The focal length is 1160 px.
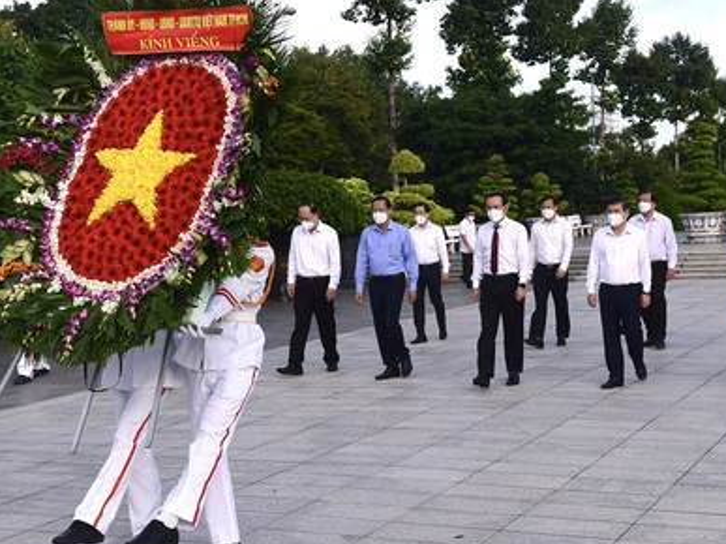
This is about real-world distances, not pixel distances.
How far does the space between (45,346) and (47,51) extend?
54.2 inches

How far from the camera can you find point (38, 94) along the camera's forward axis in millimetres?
5359

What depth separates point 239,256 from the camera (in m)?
4.74

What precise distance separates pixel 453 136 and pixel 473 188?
7.07ft

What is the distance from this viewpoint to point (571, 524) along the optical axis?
569 centimetres

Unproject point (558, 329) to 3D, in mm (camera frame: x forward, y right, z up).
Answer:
(13586, 2312, -679)

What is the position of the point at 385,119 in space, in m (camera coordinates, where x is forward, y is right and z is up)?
(52.06, 1.03, 6.86)

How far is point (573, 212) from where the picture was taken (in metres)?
45.9

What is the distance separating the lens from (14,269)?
16.5 feet

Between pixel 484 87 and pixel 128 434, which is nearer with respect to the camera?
pixel 128 434

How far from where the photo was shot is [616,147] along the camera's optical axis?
191 ft

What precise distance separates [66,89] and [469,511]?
2892 millimetres

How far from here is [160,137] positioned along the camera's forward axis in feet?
16.2

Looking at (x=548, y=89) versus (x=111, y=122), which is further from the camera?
(x=548, y=89)

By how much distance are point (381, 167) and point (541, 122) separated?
7.80 metres

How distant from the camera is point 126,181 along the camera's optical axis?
16.4 ft

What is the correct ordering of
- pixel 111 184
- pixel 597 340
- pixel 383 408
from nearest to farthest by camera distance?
pixel 111 184, pixel 383 408, pixel 597 340

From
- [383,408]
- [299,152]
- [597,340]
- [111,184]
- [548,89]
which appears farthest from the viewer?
[548,89]

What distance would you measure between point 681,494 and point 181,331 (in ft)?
9.45

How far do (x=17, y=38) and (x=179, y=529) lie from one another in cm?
1315

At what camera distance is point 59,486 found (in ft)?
23.5

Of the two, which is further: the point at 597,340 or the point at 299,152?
the point at 299,152

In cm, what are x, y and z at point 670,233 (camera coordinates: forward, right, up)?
(1279, 346, 43)
